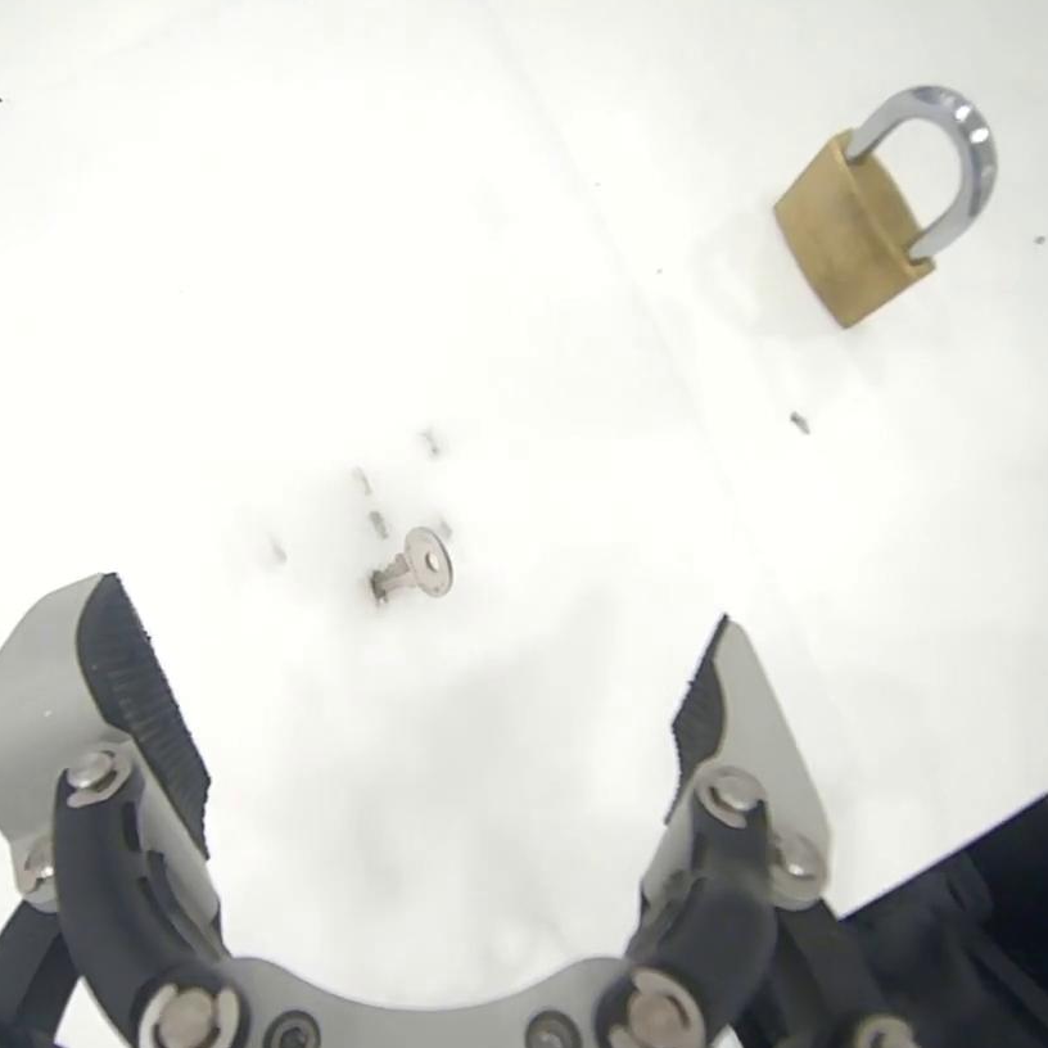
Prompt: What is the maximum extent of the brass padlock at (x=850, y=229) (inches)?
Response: 2.4 in

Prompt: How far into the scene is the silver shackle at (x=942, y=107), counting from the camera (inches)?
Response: 4.9 in

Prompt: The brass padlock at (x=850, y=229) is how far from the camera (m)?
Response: 0.162 m

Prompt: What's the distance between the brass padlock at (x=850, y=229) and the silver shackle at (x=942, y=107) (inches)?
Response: 1.5 in

